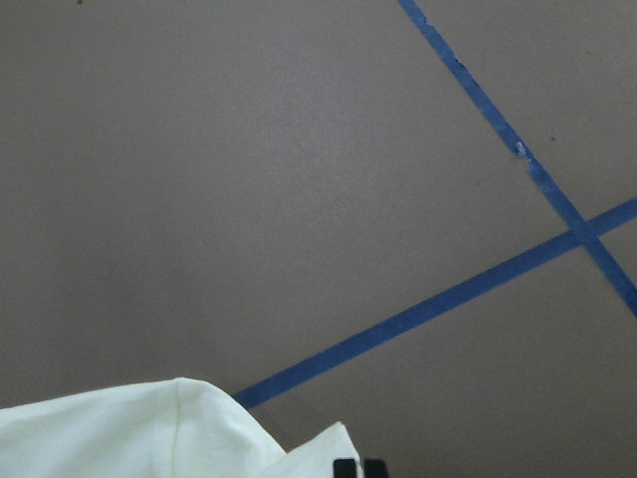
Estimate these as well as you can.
Q: I need the actual distance from the spot at (x=42, y=97) to the spot at (x=493, y=444), not the on-screen one. Reply in plain English.
A: The distance from the spot at (x=42, y=97) to the spot at (x=493, y=444) is 14 inches.
Q: Tell me the distance from the camera to the spot at (x=428, y=389). Reply in plain English.
A: In camera coordinates, the spot at (x=428, y=389) has a depth of 9 inches.
Q: Could you estimate how far the spot at (x=25, y=203) is from the camera? Reply in plain English.
A: Seen from the camera, the spot at (x=25, y=203) lies at a depth of 11 inches.
Q: Which has the larger distance to the camera, the spot at (x=468, y=21) or the spot at (x=493, y=444)? Reply in plain English.
A: Of the spot at (x=468, y=21) and the spot at (x=493, y=444), the one farther from the camera is the spot at (x=468, y=21).
Q: Depth of the spot at (x=42, y=97) from the viewer? Reply in plain English.
A: Relative to the camera, the spot at (x=42, y=97) sits at a depth of 13 inches.
Q: If you measured straight from the spot at (x=25, y=203) to the spot at (x=3, y=65) with a ruler, what would you get? Reply in plain English.
A: The real-world distance between the spot at (x=25, y=203) and the spot at (x=3, y=65) is approximately 5 inches.
